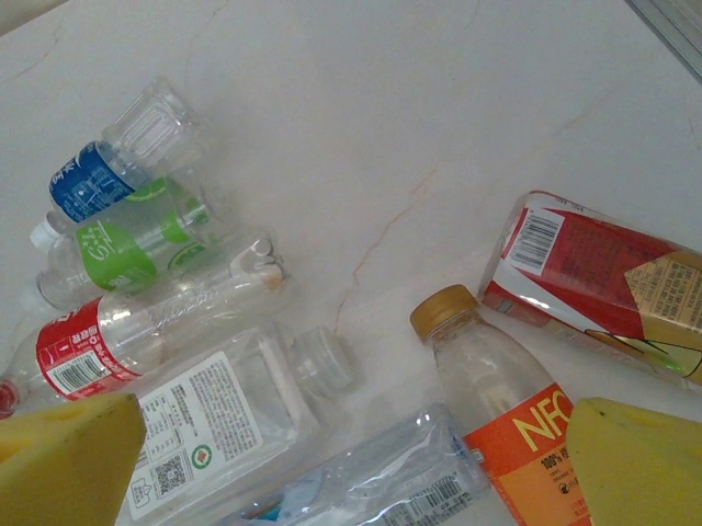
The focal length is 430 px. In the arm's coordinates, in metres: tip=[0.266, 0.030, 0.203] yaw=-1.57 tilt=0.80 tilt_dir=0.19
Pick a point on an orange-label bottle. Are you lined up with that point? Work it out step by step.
Orange-label bottle: pixel (520, 446)
Where the gripper would land, going straight down: (412, 408)
Gap right in the picture: about 0.054 m
Gap up in the picture: about -0.017 m
Picture right, in the arm's axes = (cos(yaw), sin(yaw)) = (cos(-1.57), sin(-1.57)) = (0.001, -1.000)
Picture up, in the arm's axes = (-sin(yaw), cos(yaw)) = (1.000, 0.001)
Move = gap right * picture right + gap up * picture up = 0.054 * (0.001, -1.000) + (-0.017) * (1.000, 0.001) = (-0.017, -0.054) m
Target = tip + move = (0.266, 0.030) + (-0.017, -0.054) = (0.249, -0.024) m
Distance to move = sqrt((-0.017)^2 + (-0.054)^2) = 0.057 m
Lined up (within 0.02 m)? 0.057 >= 0.02, so no
